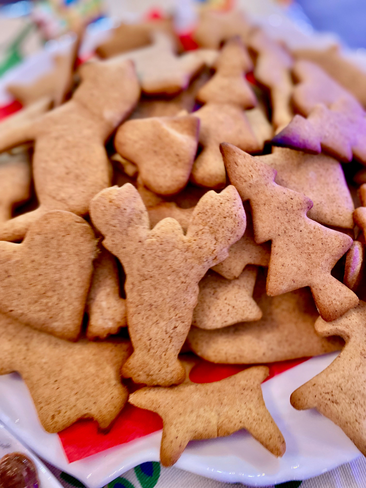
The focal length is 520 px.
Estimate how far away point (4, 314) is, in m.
0.252
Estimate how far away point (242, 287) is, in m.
0.264
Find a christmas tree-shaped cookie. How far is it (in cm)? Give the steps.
Location: (291, 235)
Edges: (224, 143), (342, 314)
Apparent size = √((342 − 224)² + (314 − 143)²) = 208 px
True size ≈ 10.1 cm
Depth = focal length × true size / apparent size = 520 × 10.1 / 208 = 25.2 cm
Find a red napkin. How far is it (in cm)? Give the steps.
Location: (140, 418)
Edges: (64, 449), (306, 357)
Apparent size = √((306 − 64)² + (449 − 357)²) = 259 px
True size ≈ 12.2 cm
Depth = focal length × true size / apparent size = 520 × 12.2 / 259 = 24.5 cm
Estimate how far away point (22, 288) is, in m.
0.246
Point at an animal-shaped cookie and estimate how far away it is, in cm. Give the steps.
Location: (163, 271)
Edges: (149, 384), (171, 218)
Apparent size = √((171 − 149)² + (384 − 218)²) = 167 px
True size ≈ 7.8 cm
Depth = focal length × true size / apparent size = 520 × 7.8 / 167 = 24.3 cm
